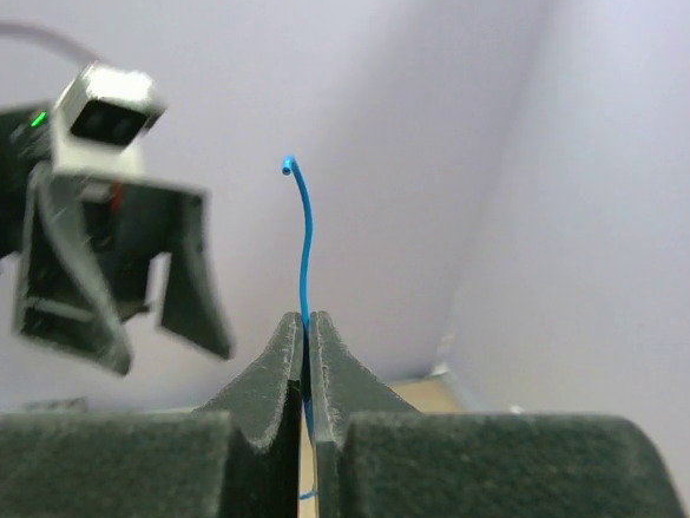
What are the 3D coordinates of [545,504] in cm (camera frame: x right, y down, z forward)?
(1.2, 1.5, 3.1)

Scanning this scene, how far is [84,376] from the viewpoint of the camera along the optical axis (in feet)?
2.784

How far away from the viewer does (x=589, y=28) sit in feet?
2.576

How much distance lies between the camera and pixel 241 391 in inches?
3.44

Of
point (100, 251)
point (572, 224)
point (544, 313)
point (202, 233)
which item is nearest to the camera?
point (100, 251)

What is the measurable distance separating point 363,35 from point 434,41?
12.1 cm

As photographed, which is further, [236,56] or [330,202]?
[330,202]

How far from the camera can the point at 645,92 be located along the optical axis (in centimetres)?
70.7

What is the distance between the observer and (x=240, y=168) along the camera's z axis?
2.572 ft

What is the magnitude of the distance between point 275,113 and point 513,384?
2.047ft

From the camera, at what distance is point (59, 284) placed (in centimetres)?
28.1

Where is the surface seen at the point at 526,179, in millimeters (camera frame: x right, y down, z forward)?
(311, -136, 906)

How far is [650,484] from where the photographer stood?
3.3cm

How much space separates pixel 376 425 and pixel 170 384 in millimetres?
968

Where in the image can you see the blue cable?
(304, 237)

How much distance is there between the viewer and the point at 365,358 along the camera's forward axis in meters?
1.078

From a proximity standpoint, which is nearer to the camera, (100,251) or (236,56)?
(100,251)

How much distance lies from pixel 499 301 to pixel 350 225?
0.314 m
